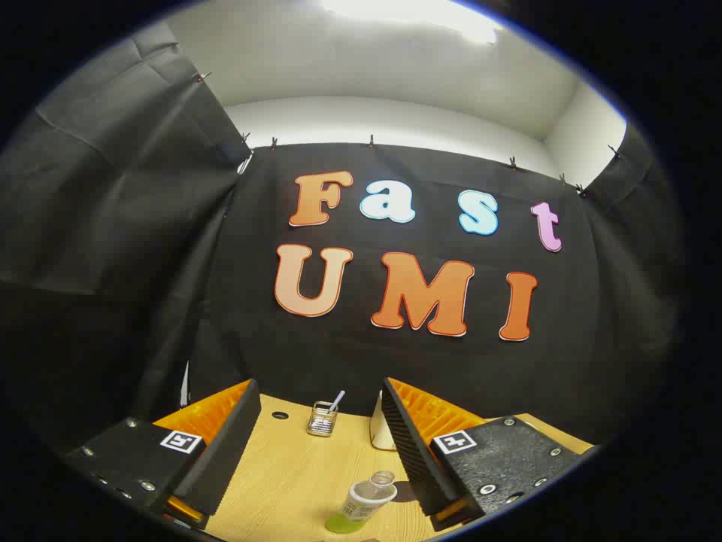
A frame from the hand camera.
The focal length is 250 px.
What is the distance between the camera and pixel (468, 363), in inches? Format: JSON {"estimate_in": 29.9}
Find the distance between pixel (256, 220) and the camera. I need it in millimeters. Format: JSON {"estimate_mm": 974}
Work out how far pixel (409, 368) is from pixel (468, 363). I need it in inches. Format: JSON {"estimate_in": 8.6}
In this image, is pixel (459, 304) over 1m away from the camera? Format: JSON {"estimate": false}
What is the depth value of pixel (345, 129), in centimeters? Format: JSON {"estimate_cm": 151.6}
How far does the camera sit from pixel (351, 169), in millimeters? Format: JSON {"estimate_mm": 1072}
